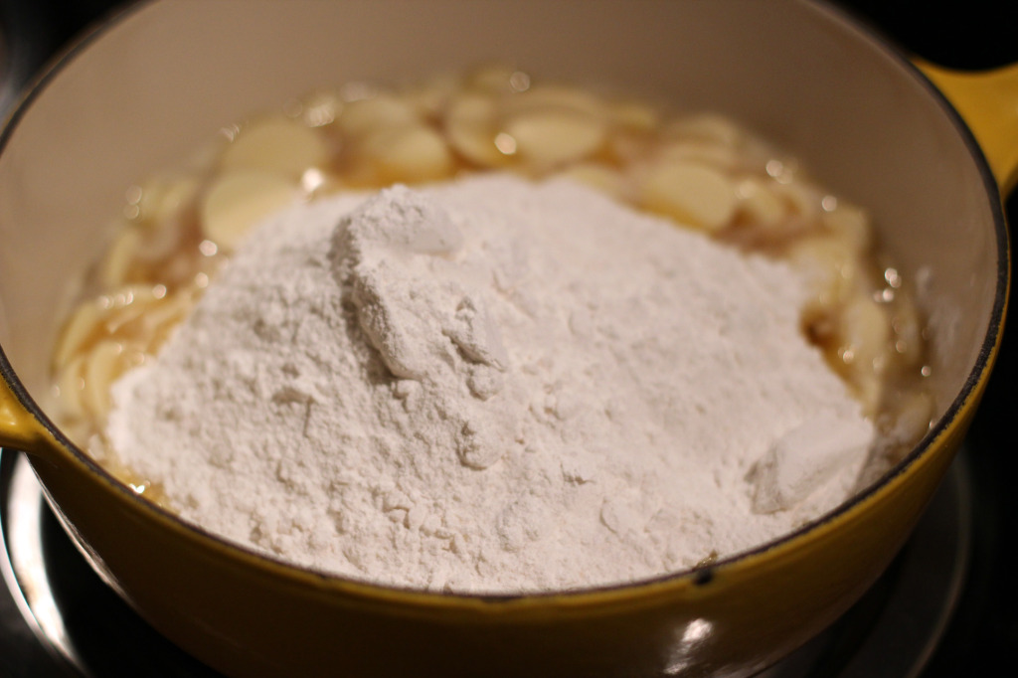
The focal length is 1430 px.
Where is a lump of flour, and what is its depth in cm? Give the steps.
Position in the image: (490, 395)
Edge pixels: (117, 383), (856, 408)
Size in the image = √((856 − 117)² + (408 − 383)²) = 739 px
Actual size ≈ 17.5 cm
Distance from the camera = focal length × actual size / size in the image = 1430 × 17.5 / 739 = 33.9 cm
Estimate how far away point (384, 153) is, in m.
0.42
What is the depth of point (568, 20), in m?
0.44
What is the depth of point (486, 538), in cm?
31.7
